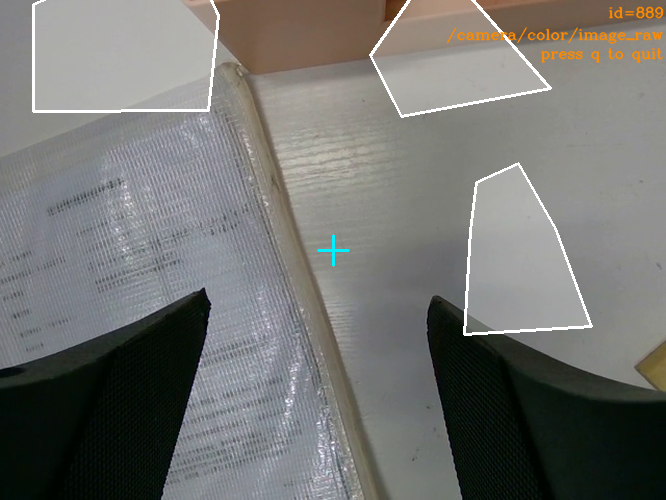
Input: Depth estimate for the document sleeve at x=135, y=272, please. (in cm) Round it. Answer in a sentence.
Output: The camera depth at the document sleeve at x=135, y=272 is 27 centimeters.
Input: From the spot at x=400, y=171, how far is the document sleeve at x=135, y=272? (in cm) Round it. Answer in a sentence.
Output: From the spot at x=400, y=171 to the document sleeve at x=135, y=272 it is 18 centimeters.
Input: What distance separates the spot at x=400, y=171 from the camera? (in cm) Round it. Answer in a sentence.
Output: The camera sees the spot at x=400, y=171 at a depth of 25 centimeters.
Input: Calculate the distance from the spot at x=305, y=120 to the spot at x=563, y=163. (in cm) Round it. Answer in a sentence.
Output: Taking depth into account, the spot at x=305, y=120 and the spot at x=563, y=163 are 15 centimeters apart.
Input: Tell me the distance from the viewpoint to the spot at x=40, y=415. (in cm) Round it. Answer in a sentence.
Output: From the viewpoint of this photo, the spot at x=40, y=415 is 7 centimeters away.
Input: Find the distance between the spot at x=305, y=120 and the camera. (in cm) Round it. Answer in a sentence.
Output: From where the picture was taken, the spot at x=305, y=120 is about 25 centimeters away.
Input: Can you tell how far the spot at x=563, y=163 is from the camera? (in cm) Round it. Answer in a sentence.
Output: From the viewpoint of this photo, the spot at x=563, y=163 is 24 centimeters away.
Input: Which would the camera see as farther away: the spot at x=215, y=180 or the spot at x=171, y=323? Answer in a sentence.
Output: Comparing the spot at x=215, y=180 with the spot at x=171, y=323, the object at greater depth is the spot at x=215, y=180.
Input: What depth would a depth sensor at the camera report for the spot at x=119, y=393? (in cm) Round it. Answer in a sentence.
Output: In this image, the depth of the spot at x=119, y=393 is roughly 9 centimeters.
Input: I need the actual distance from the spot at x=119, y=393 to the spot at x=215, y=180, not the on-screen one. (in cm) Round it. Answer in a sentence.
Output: The 3D distance between the spot at x=119, y=393 and the spot at x=215, y=180 comes to 18 centimeters.
